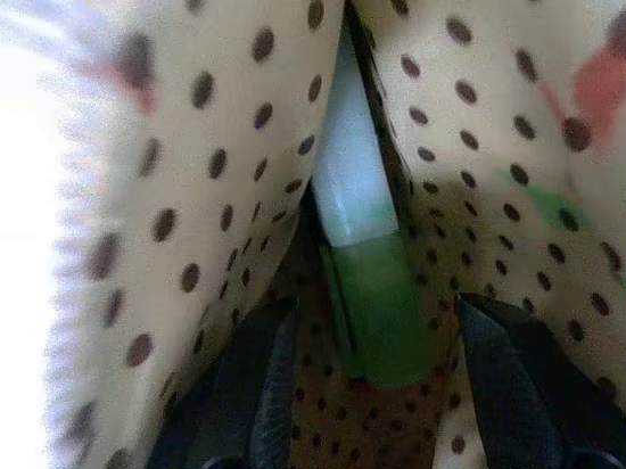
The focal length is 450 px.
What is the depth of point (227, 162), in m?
0.06
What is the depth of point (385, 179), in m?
0.12
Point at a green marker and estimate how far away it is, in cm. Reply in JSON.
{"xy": [370, 290], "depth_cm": 11.9}
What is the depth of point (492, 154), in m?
0.09
